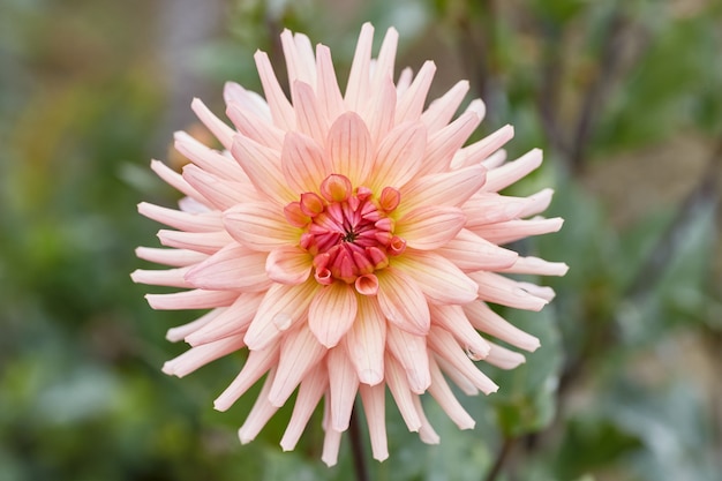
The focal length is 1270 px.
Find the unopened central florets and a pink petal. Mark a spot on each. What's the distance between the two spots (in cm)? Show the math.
Unopened central florets: pixel (347, 231), depth ≈ 32.3 cm
Pink petal: pixel (518, 230), depth ≈ 32.2 cm
Difference across the image ≈ 4.3 cm
Depth difference = 32.3 - 32.2 = 0.1 cm
Straight-line distance = √(difference across the image² + depth difference²) = √(4.3² + 0.1²) = 4.3 cm
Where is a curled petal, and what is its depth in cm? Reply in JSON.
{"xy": [430, 226], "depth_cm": 31.2}
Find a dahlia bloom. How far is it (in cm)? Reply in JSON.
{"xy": [346, 246], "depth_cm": 31.8}
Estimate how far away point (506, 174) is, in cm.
32.7
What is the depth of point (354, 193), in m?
0.327
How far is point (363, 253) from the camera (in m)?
0.319
